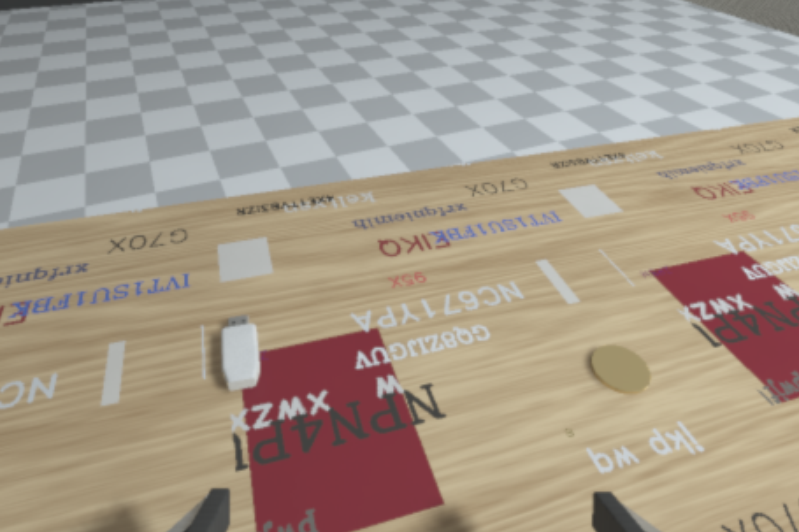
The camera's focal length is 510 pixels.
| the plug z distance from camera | 18.5 centimetres |
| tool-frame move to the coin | 8.2 centimetres to the right; 1.1 centimetres up; 6.9 centimetres forward |
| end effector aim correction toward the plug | 5.7 centimetres to the left; 1.8 centimetres up |
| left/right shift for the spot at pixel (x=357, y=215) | 1.7 centimetres to the left |
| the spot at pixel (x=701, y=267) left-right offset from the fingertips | 14.2 centimetres to the right |
